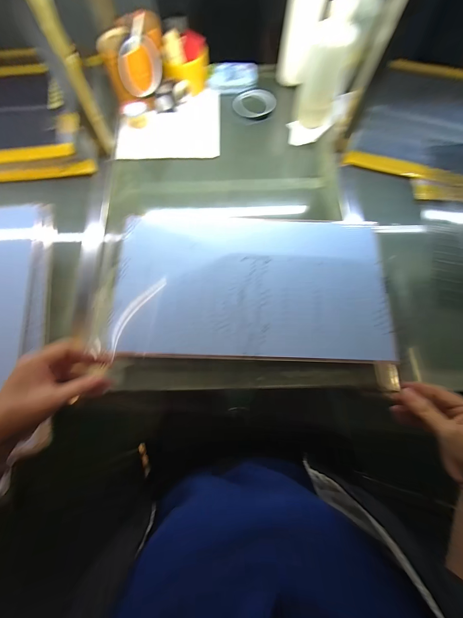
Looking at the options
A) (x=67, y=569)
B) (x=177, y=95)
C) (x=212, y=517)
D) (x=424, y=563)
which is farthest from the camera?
(x=177, y=95)

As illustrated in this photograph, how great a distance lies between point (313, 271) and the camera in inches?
16.56

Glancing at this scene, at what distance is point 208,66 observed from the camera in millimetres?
551

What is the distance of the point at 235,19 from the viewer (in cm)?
114.7

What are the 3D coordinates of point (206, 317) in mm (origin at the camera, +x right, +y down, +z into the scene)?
(-41, 15, 391)

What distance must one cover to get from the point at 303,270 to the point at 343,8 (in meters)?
0.431

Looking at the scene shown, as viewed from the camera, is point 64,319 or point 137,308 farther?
point 64,319

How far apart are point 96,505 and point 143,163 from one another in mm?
706

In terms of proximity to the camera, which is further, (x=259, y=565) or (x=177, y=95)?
(x=177, y=95)

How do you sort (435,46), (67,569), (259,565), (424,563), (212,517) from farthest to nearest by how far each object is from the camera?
(435,46) → (67,569) → (424,563) → (212,517) → (259,565)

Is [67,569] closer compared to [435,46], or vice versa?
[67,569]

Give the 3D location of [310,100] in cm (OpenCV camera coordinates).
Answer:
(17.0, -44.6, 50.0)

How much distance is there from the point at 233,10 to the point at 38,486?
1917 millimetres

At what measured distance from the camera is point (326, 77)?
46.3 centimetres

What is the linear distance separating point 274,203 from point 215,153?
6.67 inches

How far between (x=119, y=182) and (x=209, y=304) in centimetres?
32.8

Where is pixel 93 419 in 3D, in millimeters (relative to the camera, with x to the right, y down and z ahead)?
(-289, 230, 473)

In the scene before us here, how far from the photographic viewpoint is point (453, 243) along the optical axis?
453 mm

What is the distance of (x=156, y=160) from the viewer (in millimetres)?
492

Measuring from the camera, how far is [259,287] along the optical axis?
1.330 feet

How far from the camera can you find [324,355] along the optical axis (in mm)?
372

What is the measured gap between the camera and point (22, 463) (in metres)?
0.369

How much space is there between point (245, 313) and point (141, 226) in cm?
22.5
